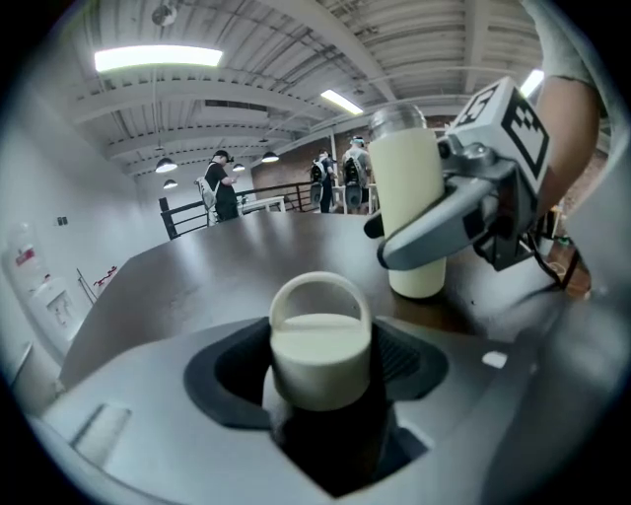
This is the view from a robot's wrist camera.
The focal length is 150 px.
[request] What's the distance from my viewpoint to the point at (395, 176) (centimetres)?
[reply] Approx. 11.0 cm
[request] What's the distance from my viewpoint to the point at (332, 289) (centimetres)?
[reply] Approx. 17.2 cm
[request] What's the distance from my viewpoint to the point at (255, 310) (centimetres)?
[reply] Approx. 15.3 cm
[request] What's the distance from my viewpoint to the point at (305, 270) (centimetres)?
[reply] Approx. 21.8 cm
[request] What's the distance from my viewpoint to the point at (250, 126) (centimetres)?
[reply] Approx. 341.8 cm
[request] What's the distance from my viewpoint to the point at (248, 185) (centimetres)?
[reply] Approx. 540.1 cm
